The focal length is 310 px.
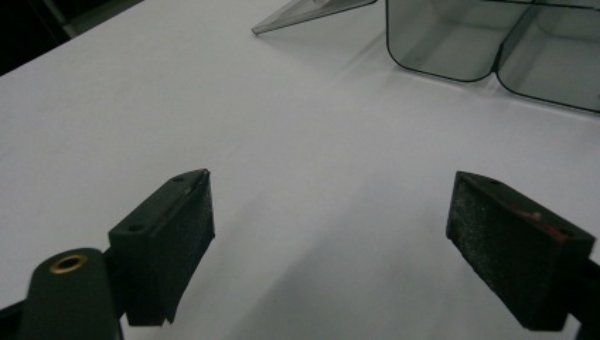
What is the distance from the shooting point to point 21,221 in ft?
0.514

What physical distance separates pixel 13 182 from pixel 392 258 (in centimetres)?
21.5

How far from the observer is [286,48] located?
21.8 centimetres

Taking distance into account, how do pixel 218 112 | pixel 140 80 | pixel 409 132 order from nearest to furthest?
pixel 409 132 → pixel 218 112 → pixel 140 80

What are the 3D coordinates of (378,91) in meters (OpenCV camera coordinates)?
(0.043, -0.044, 0.170)

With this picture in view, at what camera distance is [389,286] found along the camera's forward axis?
10.5cm

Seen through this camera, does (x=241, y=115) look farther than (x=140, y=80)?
No

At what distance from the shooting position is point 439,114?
0.496 feet

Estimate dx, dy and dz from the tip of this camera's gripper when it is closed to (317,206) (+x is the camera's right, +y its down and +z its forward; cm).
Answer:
(-0.2, 0.8, 1.7)

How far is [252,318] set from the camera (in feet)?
0.349

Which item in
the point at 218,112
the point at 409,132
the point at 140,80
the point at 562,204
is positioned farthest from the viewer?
the point at 140,80

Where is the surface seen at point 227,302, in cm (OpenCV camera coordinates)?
(-2.7, 4.8, 11.1)

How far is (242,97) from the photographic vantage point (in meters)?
0.191

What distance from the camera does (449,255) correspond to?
10.7 cm

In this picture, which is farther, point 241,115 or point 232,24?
point 232,24

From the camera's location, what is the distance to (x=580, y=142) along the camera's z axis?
127 millimetres

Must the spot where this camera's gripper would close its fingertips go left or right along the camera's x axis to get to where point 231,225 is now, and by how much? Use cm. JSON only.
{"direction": "left", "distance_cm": 3.9}

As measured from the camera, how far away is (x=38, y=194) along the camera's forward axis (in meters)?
0.168

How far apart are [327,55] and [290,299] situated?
0.509ft

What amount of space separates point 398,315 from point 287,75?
150 millimetres

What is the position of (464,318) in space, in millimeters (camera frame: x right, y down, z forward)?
(51, 46, 95)

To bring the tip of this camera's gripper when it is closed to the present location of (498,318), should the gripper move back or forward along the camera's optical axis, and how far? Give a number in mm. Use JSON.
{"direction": "back", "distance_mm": 21}

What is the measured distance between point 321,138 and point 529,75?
0.103 metres

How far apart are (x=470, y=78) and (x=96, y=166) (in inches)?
8.31

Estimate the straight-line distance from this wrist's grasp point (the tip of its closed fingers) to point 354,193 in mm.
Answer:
22

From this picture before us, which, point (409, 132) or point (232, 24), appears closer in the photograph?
point (409, 132)

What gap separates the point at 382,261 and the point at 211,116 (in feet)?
0.419
